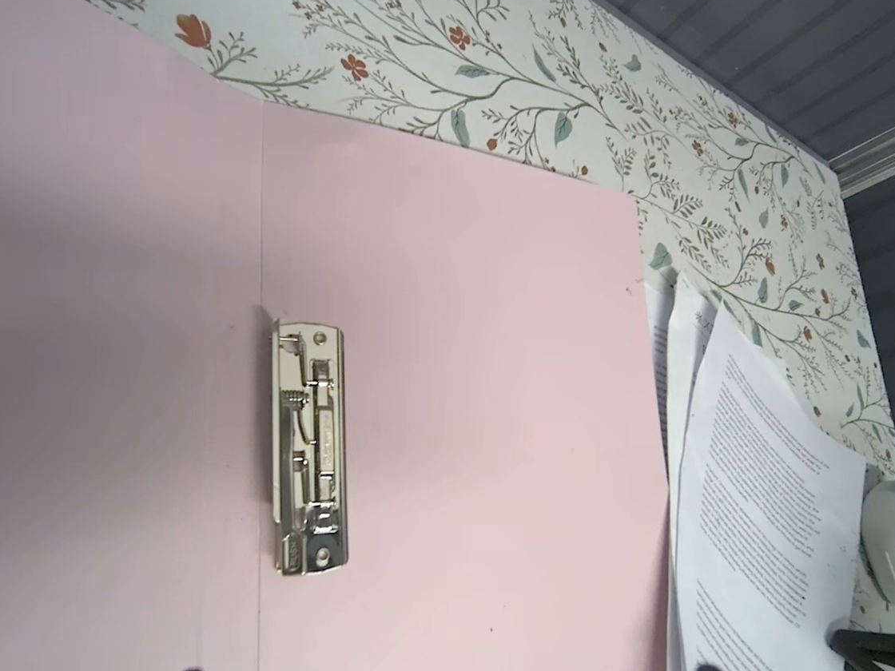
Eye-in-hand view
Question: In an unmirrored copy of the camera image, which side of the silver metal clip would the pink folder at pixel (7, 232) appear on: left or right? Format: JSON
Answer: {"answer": "left"}

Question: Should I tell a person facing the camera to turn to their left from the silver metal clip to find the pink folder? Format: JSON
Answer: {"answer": "no"}

